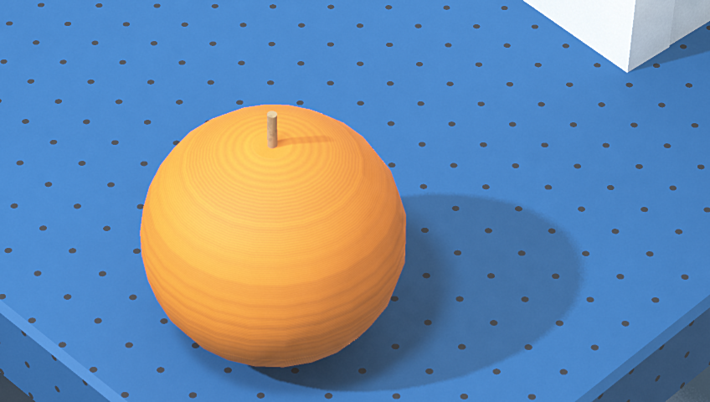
Q1. Could you estimate how far the surface at (306, 228) is from the camera? Give it in millimetres.
A1. 622 mm

Q2. Depth of the surface at (386, 240) from the viewer? Give it in millimetres.
A2. 635 mm

Q3. how about the surface at (268, 85), is it farther than 400 mm from the camera
Yes or no?
A3. yes

Q4. Tell me how far into the scene the surface at (380, 105) sits, measured from the camera. Give it in millimetres.
A4. 737 mm

Q5. What's the depth to the surface at (280, 340)? Give it in millimetres.
A5. 632 mm

Q6. Please give distance of the surface at (517, 167) from the surface at (268, 85). Give it in millimetres.
A6. 78 mm

